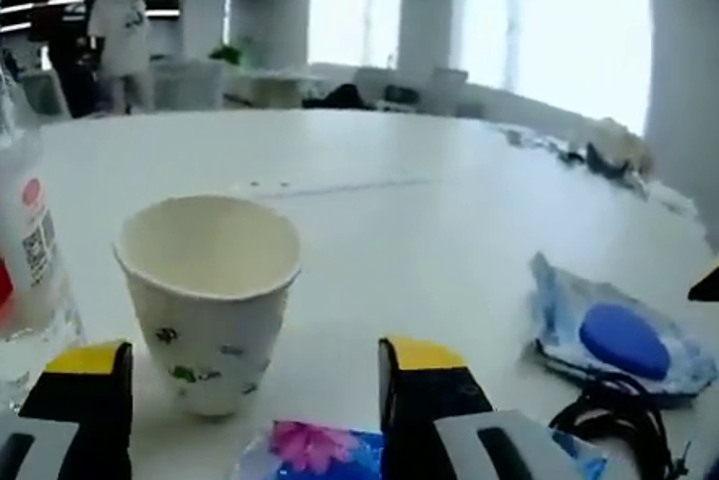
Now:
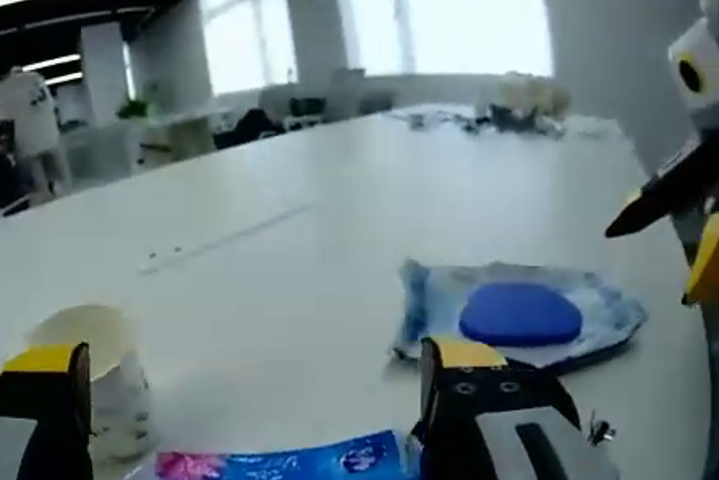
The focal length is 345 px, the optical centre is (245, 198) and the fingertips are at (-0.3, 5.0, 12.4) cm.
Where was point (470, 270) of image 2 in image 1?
[586, 284]
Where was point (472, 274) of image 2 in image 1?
[586, 289]
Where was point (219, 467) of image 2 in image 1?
[349, 448]
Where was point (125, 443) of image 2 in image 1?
[224, 399]
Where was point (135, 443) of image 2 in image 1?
[236, 400]
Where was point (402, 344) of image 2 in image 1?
[540, 338]
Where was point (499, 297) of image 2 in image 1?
[612, 318]
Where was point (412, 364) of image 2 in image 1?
[537, 363]
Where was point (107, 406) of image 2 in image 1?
[233, 344]
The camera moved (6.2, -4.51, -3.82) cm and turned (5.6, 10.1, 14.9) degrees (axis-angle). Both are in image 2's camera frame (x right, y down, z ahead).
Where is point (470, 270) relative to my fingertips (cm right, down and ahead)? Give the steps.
Same point in image 1: (586, 284)
Lens distortion: too large to triangulate
Depth by eye: about 25.4 cm
Right of the camera: about 20.0 cm
Down from the camera: about 6.4 cm
Offset = (right, down, depth) - fingertips = (20.0, 6.4, 25.4) - (-0.3, 5.0, 12.4) = (20.3, 1.4, 13.0) cm
Would closing now pinch that exact spot? no
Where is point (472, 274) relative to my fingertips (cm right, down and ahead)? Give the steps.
Same point in image 1: (586, 289)
Lens distortion: too large to triangulate
Depth by eye: about 24.9 cm
Right of the camera: about 19.9 cm
Down from the camera: about 6.7 cm
Offset = (right, down, depth) - fingertips = (19.9, 6.7, 24.9) - (-0.3, 5.0, 12.4) = (20.2, 1.7, 12.5) cm
Would closing now pinch that exact spot? no
